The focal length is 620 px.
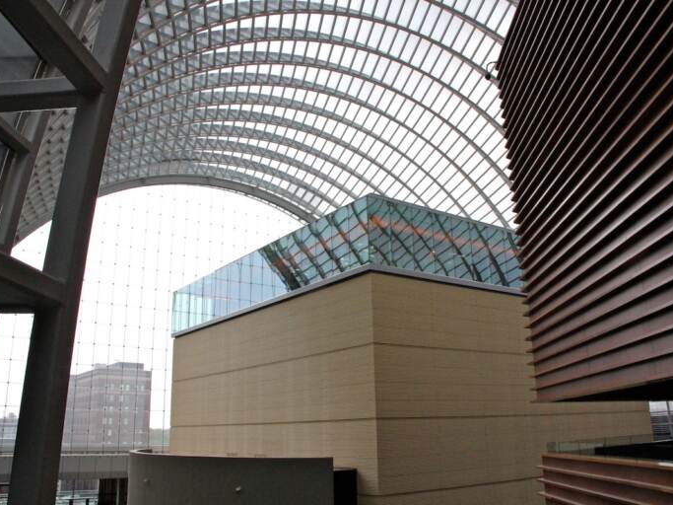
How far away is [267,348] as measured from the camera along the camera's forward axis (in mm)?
21541

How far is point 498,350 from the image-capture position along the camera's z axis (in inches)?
806

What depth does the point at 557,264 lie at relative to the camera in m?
10.9

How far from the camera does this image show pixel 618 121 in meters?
8.27

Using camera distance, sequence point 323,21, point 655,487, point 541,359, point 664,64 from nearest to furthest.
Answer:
point 664,64
point 655,487
point 541,359
point 323,21

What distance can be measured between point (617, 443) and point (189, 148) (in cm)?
4407

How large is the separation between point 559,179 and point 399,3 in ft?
96.8

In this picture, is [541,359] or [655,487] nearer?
[655,487]

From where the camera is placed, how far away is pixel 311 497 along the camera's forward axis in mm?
16061

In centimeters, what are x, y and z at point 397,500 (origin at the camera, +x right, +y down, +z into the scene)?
(160, 650, 1638)

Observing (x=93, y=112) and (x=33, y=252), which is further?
(x=33, y=252)

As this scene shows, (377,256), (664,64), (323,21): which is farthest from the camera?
(323,21)

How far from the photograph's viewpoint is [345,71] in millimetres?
42470

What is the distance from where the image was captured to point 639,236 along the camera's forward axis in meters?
7.91

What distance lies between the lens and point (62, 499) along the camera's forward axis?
41.8 meters

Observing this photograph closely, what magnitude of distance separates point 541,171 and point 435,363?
8547 mm

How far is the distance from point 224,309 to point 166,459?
7.40 metres

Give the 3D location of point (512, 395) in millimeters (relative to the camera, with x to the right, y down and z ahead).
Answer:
(5740, 4634, 20326)

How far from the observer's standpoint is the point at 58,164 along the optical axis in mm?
39739

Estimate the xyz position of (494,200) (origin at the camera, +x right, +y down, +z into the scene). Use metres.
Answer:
(12.75, -4.18, 50.50)

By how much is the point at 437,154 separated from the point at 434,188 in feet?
14.3

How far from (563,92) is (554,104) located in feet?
1.42

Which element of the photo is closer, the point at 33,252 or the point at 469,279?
the point at 469,279
